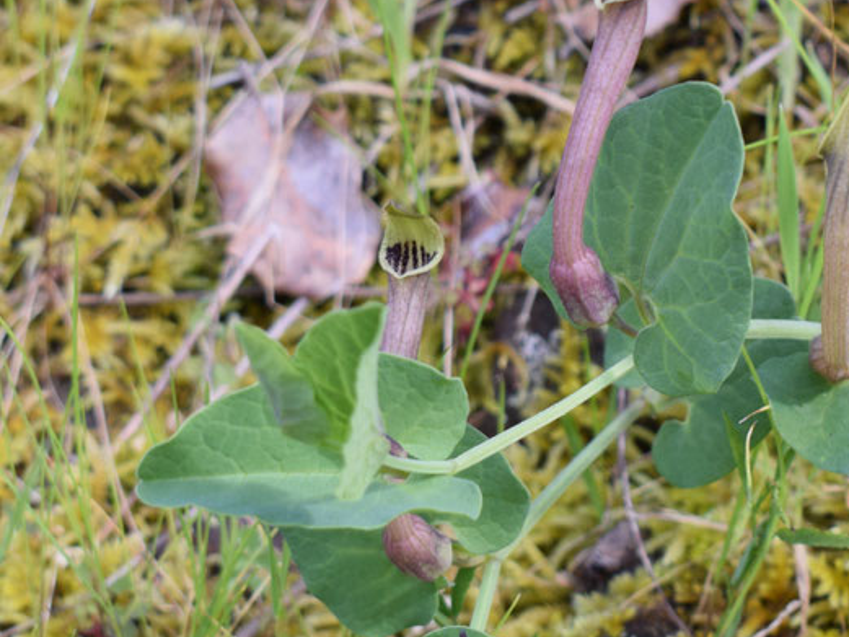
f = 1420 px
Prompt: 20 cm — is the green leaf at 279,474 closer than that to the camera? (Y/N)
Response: Y.

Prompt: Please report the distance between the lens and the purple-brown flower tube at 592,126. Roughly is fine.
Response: Looks like 15 cm.

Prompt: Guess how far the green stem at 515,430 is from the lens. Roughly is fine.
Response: Close to 15 cm.

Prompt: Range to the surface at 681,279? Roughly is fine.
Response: It's about 16 cm away.

